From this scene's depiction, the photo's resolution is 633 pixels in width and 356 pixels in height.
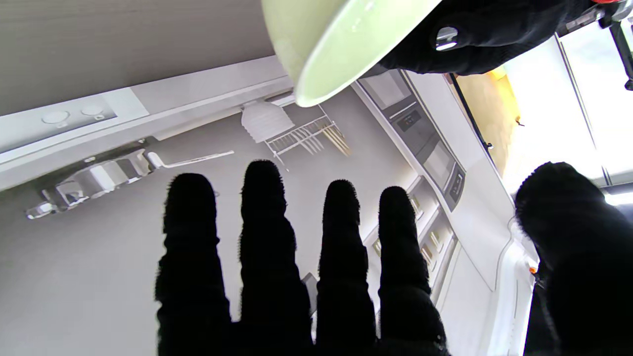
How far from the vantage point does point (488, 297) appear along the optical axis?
2.934ft

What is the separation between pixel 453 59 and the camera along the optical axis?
0.771 ft

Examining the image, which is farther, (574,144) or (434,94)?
(574,144)

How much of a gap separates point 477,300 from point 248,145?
845 millimetres

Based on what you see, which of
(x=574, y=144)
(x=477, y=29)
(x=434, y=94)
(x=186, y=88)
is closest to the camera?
(x=477, y=29)

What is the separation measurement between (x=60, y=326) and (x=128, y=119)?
0.295 m

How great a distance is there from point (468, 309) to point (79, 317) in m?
0.898

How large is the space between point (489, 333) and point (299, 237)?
0.741 meters

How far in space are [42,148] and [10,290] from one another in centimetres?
18.1

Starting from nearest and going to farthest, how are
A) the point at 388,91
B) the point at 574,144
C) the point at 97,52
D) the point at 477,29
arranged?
the point at 477,29, the point at 97,52, the point at 388,91, the point at 574,144

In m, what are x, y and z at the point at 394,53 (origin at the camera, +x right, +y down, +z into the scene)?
(0.064, -0.108, 0.238)

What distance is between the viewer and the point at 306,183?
570 millimetres

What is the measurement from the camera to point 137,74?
1.382 ft

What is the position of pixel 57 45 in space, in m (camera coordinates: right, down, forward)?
(-0.284, -0.139, 0.283)

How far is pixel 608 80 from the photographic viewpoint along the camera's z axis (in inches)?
114.50

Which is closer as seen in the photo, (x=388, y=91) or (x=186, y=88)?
(x=186, y=88)

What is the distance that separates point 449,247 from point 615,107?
3.696 m

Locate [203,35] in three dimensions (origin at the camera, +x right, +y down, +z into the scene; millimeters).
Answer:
(-185, -217, 417)

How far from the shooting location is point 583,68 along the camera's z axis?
3.049 metres

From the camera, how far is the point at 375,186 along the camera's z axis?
0.697 meters

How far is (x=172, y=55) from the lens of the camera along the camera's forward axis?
0.423 m

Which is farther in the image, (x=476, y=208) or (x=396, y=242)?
(x=476, y=208)

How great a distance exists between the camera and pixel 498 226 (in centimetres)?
112.2
